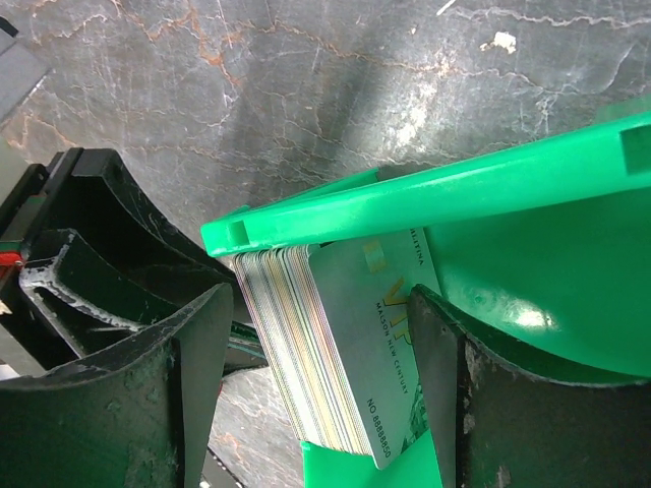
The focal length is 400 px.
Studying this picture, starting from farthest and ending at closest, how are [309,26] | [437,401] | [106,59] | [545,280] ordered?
[106,59]
[309,26]
[545,280]
[437,401]

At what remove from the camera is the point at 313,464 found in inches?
5.86

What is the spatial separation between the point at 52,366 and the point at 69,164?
78 mm

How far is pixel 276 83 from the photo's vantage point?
7.17 inches

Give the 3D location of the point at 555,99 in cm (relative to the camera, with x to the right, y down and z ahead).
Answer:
(7.4, -4.7, 12.5)

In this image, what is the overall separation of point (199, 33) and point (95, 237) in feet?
0.370

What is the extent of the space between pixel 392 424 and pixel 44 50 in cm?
33.5

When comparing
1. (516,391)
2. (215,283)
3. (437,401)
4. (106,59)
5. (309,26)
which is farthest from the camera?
(106,59)

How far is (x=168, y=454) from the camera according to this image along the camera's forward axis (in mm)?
88

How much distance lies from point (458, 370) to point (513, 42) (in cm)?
10.5

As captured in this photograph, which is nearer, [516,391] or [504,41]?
[516,391]

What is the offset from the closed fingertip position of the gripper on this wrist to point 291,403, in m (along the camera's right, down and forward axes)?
(-0.010, 0.042, 0.001)

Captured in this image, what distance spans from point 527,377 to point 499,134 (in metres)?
0.100

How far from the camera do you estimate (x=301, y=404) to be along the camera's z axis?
0.483 feet

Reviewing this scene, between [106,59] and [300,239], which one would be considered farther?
[106,59]

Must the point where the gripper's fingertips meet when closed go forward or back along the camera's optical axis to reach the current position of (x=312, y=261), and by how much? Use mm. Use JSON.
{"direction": "back", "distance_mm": 28}

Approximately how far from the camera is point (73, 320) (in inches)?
5.30

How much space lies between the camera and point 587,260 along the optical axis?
0.129 m

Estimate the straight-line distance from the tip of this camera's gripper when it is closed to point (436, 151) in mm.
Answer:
70

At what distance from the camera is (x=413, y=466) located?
0.466 ft

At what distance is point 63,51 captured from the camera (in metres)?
0.270

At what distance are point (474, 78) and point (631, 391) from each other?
0.120m

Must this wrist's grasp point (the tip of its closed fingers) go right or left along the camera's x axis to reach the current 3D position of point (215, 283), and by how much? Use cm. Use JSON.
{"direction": "left", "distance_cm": 5.2}

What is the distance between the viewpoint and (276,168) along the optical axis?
19.8cm

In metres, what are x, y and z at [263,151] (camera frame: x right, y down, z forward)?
(-0.030, -0.047, 0.199)

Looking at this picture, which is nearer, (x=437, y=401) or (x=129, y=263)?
(x=437, y=401)

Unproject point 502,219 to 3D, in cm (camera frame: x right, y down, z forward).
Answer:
(6.3, -0.9, 14.0)
